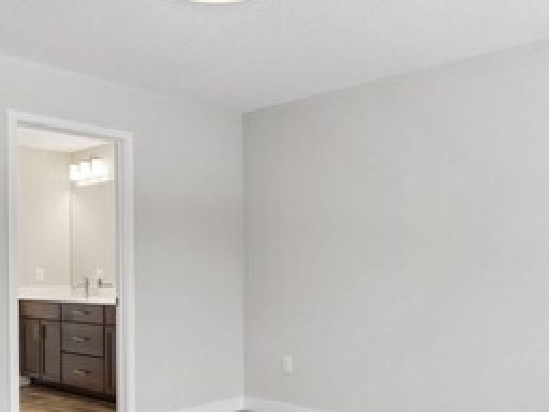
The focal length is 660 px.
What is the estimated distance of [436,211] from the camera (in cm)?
408

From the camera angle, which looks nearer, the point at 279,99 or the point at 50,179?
the point at 279,99

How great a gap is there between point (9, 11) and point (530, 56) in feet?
8.91

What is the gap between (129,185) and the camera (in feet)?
15.2

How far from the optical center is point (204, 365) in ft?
16.3

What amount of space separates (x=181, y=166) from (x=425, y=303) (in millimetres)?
2069

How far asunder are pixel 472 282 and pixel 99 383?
328 cm

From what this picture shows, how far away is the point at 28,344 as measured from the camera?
640 centimetres

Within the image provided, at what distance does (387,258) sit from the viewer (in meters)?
4.33

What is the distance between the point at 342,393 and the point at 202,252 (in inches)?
58.8

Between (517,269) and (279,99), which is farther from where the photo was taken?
(279,99)

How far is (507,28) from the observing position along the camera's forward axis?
3.50m

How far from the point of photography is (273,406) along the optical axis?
4.96 metres

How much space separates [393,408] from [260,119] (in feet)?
8.03

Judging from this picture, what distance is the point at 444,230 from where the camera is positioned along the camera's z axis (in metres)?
4.03

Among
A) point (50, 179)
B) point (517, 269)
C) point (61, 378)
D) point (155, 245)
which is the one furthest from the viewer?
point (50, 179)

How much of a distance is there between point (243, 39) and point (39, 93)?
4.45 feet

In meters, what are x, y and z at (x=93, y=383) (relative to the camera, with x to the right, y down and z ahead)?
(-1.50, 1.50, 5.58)

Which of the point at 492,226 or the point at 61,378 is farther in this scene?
the point at 61,378

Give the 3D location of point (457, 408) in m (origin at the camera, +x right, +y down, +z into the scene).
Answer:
(1.14, 1.25, 3.86)

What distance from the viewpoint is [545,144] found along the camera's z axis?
358cm

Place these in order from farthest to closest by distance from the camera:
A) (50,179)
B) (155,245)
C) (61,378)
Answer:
(50,179) → (61,378) → (155,245)

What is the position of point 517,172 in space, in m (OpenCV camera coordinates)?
(1.40, -0.18, 3.69)
